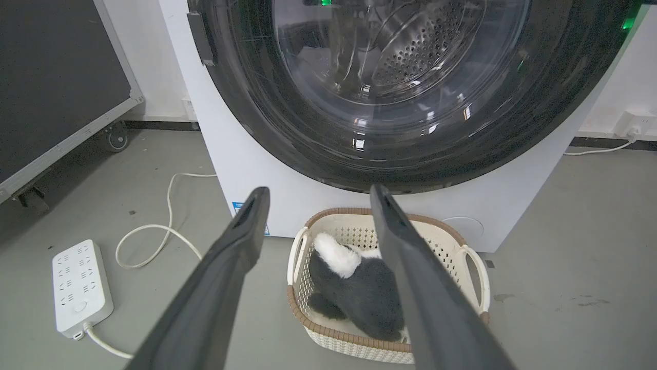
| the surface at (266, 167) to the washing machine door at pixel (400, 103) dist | 0.265 m. |
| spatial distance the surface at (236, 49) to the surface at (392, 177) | 0.290 m. |
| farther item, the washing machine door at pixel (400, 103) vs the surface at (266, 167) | The surface at (266, 167). |
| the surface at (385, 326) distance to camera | 0.402 m. |
